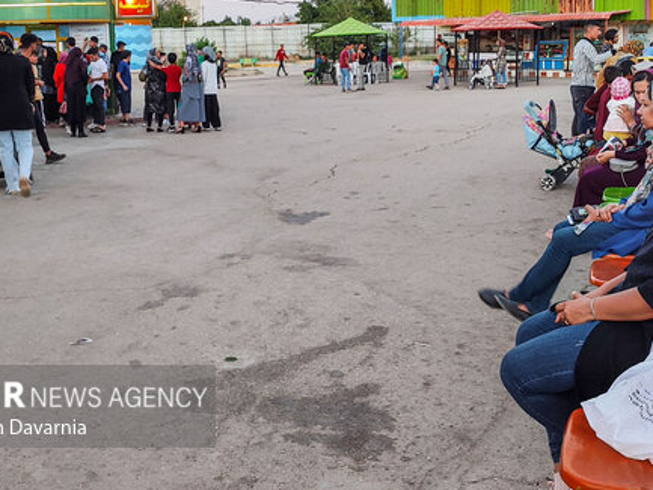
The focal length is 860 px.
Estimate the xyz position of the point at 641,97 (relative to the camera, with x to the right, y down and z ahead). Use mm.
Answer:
(2302, -1079, 6180)

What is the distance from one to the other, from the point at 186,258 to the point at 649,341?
4829mm

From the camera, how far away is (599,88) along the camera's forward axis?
31.4 feet

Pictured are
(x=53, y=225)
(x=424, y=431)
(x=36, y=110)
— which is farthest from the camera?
(x=36, y=110)

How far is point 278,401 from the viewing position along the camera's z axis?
4.26 meters

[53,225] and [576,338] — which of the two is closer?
[576,338]

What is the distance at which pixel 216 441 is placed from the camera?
3.87m

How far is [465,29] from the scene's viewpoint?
3039cm

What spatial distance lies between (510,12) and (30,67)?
3309 cm

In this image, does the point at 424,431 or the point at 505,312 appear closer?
the point at 424,431

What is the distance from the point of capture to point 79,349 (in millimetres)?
5004

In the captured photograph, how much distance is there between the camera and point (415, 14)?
43.4m

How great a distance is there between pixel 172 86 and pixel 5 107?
286 inches

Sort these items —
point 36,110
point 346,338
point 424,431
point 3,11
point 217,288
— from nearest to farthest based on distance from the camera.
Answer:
point 424,431, point 346,338, point 217,288, point 36,110, point 3,11

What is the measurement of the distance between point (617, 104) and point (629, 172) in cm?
162

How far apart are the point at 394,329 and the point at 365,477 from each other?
5.87 feet

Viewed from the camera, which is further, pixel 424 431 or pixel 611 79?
pixel 611 79

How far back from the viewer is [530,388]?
9.79 ft

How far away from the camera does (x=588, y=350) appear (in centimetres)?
284

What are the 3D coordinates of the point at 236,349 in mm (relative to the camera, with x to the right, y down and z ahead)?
(-520, 599, 4969)

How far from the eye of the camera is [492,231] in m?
7.74

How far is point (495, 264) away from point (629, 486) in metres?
4.20

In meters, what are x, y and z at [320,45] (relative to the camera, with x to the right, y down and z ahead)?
(-0.28, -9.31, 39.90)
